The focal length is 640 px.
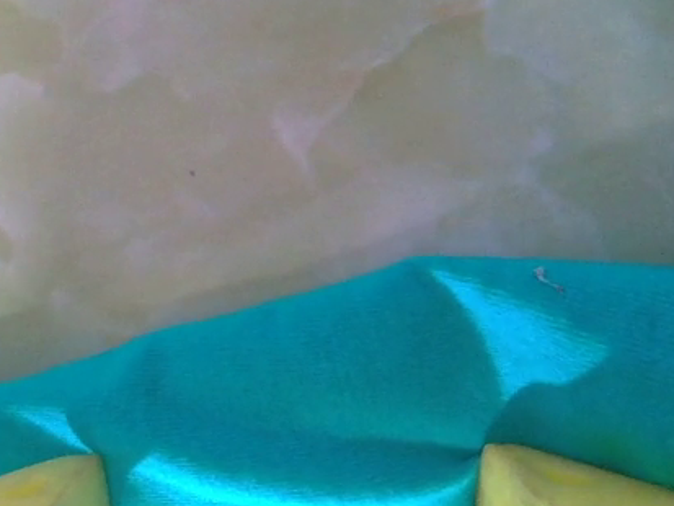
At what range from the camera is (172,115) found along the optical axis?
8.4 cm

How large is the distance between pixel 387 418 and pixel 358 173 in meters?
0.034

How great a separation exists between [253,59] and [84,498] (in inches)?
2.47

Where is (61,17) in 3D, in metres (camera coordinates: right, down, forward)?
(-0.037, -0.031, 0.080)

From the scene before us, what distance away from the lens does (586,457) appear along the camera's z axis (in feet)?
0.283

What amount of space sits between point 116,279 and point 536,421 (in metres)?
0.061

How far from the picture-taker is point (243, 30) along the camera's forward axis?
3.19 inches

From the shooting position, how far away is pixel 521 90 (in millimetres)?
83

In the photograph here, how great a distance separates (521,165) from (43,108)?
2.57 inches

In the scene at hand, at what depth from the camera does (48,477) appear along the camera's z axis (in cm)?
8.0

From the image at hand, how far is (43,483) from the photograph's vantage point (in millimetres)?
79

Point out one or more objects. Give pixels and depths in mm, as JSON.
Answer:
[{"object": "cloth", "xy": [292, 493], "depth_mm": 90}]

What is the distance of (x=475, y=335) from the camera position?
3.37 inches

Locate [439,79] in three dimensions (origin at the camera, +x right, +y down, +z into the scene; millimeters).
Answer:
(13, -23, 83)

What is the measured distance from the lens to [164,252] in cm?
8.9
